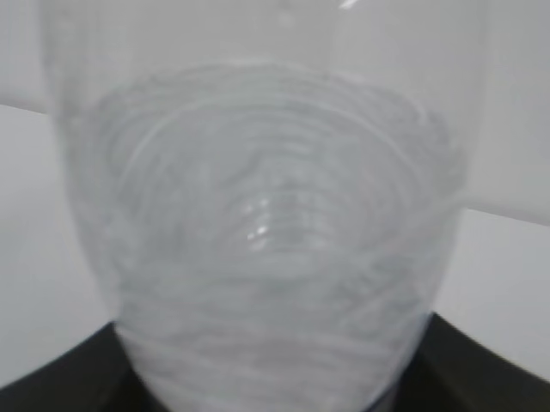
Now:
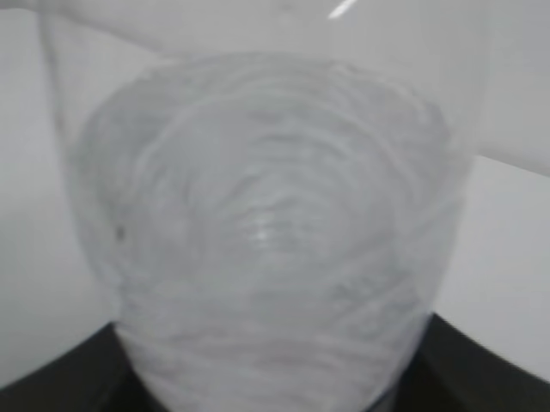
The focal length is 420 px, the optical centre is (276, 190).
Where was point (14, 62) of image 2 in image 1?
out of view
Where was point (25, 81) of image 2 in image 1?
out of view
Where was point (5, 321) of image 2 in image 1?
out of view
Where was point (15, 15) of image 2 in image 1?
out of view
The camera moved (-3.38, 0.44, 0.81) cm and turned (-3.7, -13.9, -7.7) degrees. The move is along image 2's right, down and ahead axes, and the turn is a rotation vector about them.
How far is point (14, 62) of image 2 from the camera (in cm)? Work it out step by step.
Same point in image 1: out of view, so can't triangulate
Depth ~ 57.9 cm
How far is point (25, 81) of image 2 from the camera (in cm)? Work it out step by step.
Same point in image 1: out of view, so can't triangulate
Depth ~ 53.0 cm
